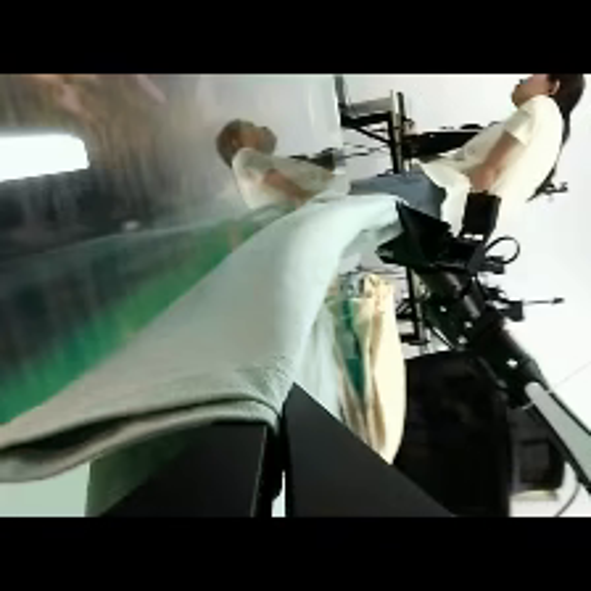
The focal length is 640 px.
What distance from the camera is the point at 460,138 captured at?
8.010ft

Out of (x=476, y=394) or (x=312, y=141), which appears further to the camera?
(x=476, y=394)

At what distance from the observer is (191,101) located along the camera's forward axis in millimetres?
517

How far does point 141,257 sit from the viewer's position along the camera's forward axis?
1.364ft

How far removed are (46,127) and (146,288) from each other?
127mm

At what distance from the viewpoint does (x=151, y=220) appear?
43.6cm

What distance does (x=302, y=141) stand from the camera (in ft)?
2.91

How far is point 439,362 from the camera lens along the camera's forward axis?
5.970 ft

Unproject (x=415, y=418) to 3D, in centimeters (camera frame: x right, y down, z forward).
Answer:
(40.5, 32.6, 183.4)

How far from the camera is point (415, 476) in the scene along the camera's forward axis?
182.9 cm

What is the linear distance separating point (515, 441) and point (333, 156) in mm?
1057

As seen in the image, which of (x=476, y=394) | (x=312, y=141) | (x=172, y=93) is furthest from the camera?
(x=476, y=394)

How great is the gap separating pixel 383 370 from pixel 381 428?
10.1 cm

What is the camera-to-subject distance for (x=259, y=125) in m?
0.70

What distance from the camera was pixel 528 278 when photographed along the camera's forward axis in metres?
4.58

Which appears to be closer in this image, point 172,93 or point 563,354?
point 172,93

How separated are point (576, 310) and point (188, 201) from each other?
15.254ft

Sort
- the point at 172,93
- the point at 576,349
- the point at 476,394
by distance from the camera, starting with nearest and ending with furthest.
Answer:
1. the point at 172,93
2. the point at 476,394
3. the point at 576,349

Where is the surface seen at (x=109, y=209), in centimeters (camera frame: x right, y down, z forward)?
(-10.0, -5.8, 38.1)

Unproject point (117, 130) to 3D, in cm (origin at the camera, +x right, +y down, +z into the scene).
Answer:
(-9.9, -11.0, 39.7)

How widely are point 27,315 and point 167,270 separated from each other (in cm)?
15.9

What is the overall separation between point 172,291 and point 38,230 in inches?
5.90

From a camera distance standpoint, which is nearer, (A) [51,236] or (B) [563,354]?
(A) [51,236]
